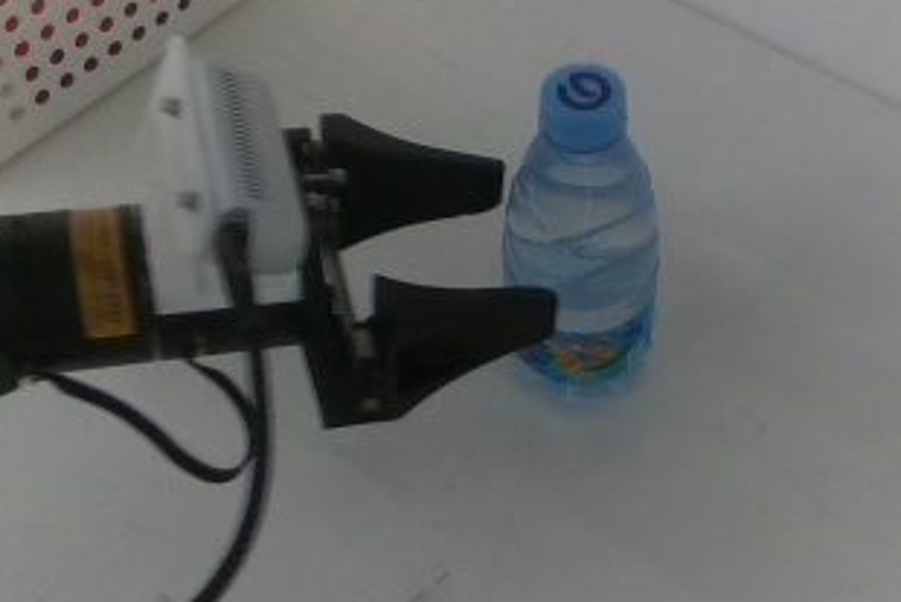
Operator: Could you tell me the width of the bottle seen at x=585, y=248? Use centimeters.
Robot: about 5.9 cm
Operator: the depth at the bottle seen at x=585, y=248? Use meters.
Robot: about 0.496 m
